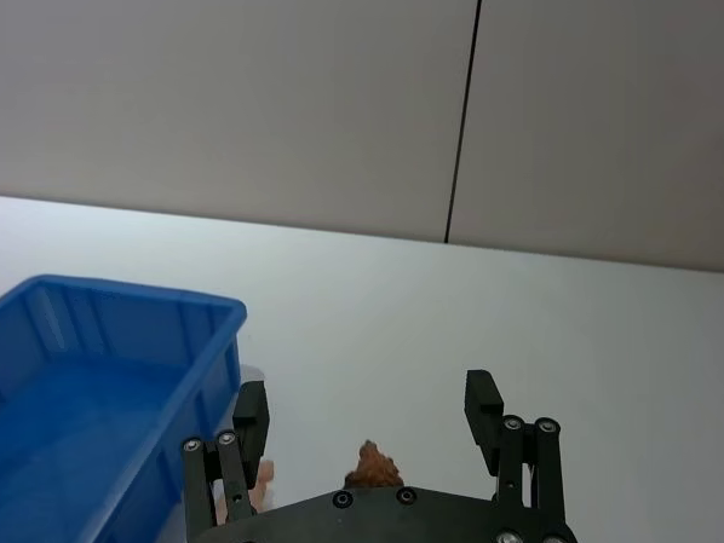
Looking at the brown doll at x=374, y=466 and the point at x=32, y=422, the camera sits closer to the brown doll at x=374, y=466.
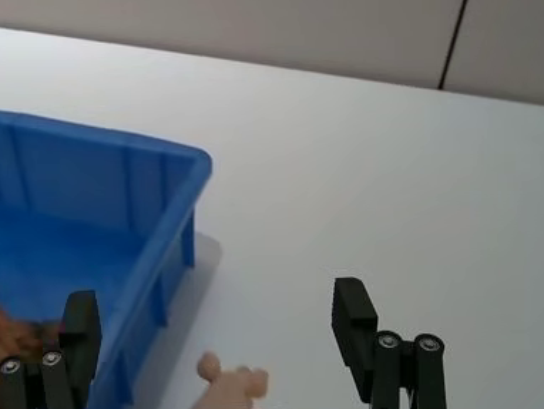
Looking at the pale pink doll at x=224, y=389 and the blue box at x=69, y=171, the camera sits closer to the pale pink doll.
